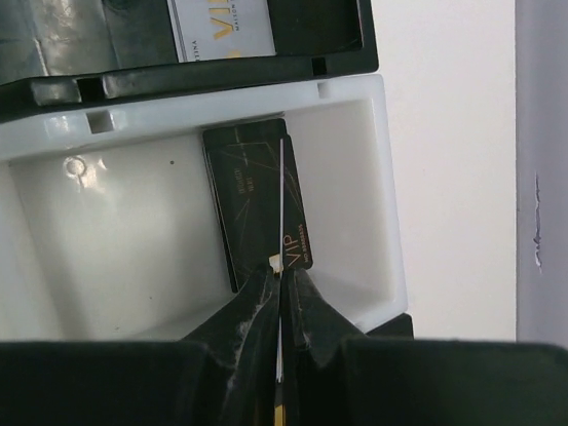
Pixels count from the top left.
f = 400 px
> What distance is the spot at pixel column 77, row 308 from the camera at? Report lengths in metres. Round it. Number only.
0.20
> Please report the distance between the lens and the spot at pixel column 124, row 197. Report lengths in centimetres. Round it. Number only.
20
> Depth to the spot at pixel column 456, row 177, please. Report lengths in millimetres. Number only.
347
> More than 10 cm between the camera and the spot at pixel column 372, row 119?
yes
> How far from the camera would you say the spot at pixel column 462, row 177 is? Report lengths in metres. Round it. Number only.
0.35
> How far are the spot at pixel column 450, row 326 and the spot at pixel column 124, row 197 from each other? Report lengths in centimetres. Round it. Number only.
30
